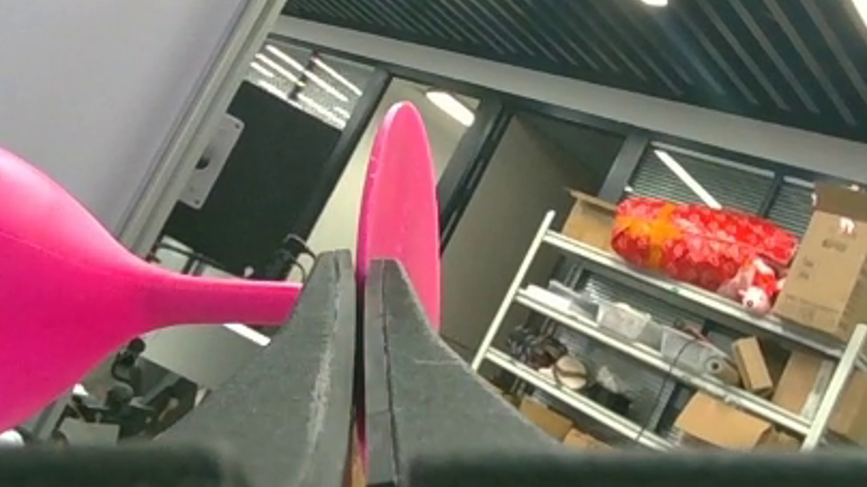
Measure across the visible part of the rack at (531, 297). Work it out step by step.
Physical size ≈ 158.1 cm
Edges: (505, 296), (832, 414)
Size in pixels = √((832 − 505)² + (414 − 296)²) = 348 px
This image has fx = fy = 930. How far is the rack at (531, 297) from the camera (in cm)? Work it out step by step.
Distance = focal length × physical size / size in pixels = 930 × 158.1 / 348 = 422.5 cm
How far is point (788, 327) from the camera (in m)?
3.80
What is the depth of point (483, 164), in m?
5.54
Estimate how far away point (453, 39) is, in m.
5.67
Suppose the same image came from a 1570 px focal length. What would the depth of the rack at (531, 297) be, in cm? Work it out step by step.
Distance = focal length × physical size / size in pixels = 1570 × 158.1 / 348 = 713.3 cm
